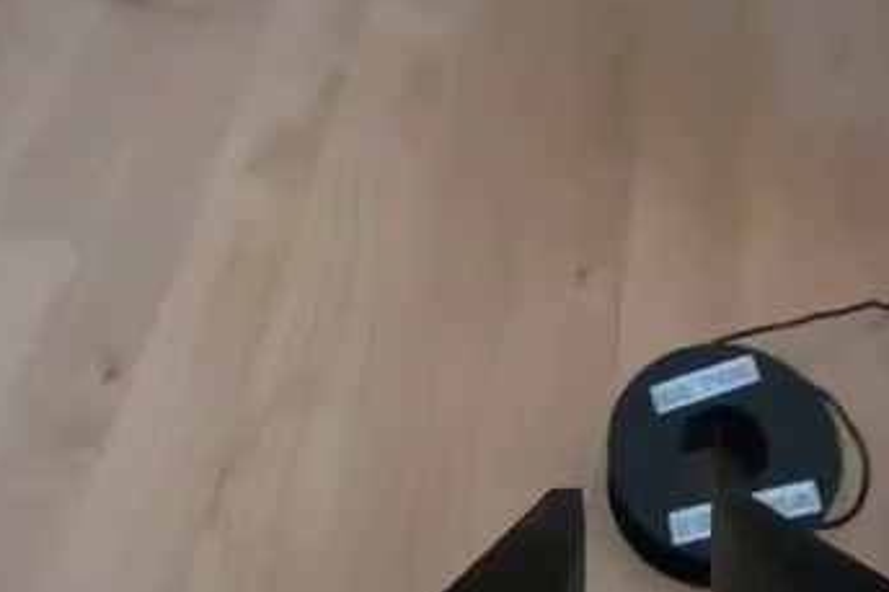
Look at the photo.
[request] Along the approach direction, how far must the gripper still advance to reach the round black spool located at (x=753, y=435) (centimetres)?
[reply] 13.1 centimetres
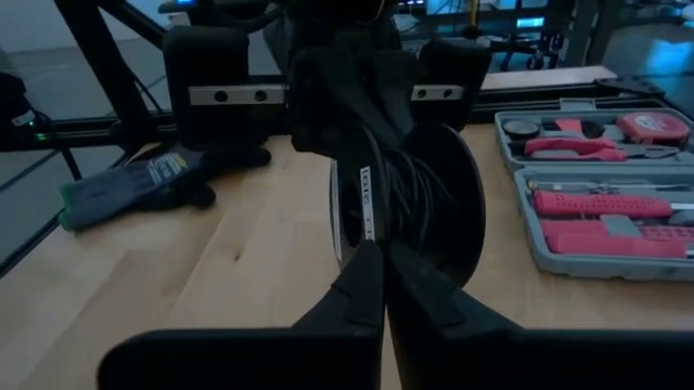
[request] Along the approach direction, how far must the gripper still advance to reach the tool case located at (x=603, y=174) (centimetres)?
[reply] 22.7 centimetres
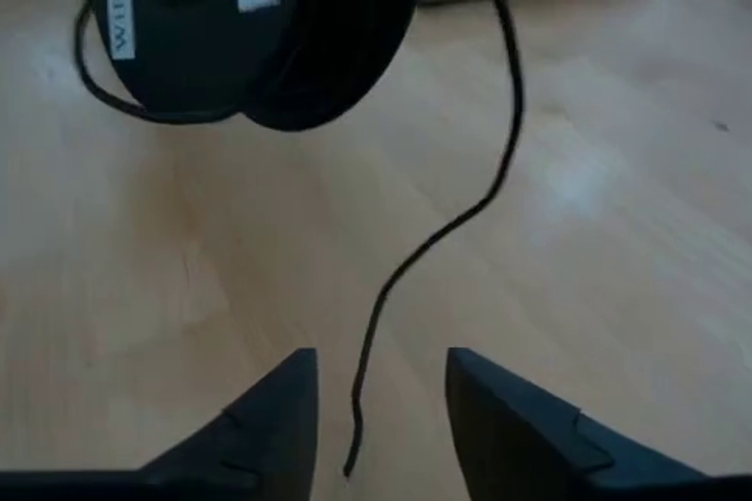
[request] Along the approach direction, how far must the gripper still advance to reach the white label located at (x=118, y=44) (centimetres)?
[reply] 1.6 centimetres
